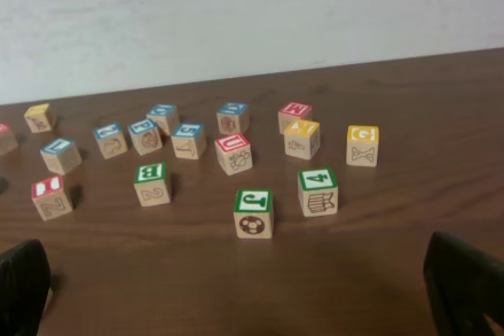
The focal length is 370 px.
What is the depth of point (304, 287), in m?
0.27
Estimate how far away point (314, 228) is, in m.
0.32
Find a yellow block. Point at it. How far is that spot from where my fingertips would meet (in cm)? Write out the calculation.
Where the fingertips would meet: pixel (227, 272), depth ~ 9.5 cm
Yellow block: pixel (361, 133), depth ~ 37.7 cm
Forward = object depth - fingertip depth = 37.7 - 9.5 = 28.2 cm
Right of the fingertips ~ 13.5 cm
Down from the fingertips ~ -3.7 cm
Straight-line distance = sqrt(forward**2 + right**2 + down**2) = sqrt(28.2**2 + 13.5**2 + (-3.7)**2) = 31.5 cm
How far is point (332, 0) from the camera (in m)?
0.56
